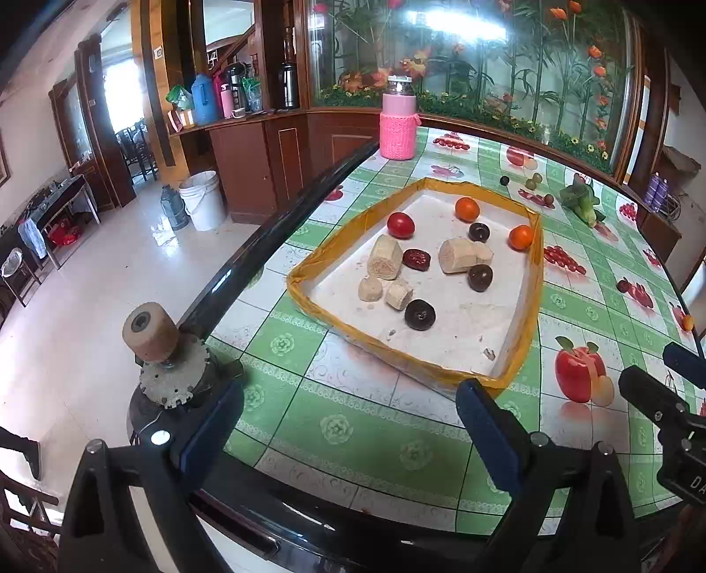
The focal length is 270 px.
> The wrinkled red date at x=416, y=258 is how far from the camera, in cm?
26.6 cm
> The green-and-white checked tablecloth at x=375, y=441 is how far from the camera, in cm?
16.6 cm
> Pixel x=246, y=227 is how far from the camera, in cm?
169.1 cm
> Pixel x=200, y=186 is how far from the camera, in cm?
145.8 cm
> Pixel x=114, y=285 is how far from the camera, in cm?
138.5 cm
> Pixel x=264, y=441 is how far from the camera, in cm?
16.6 cm
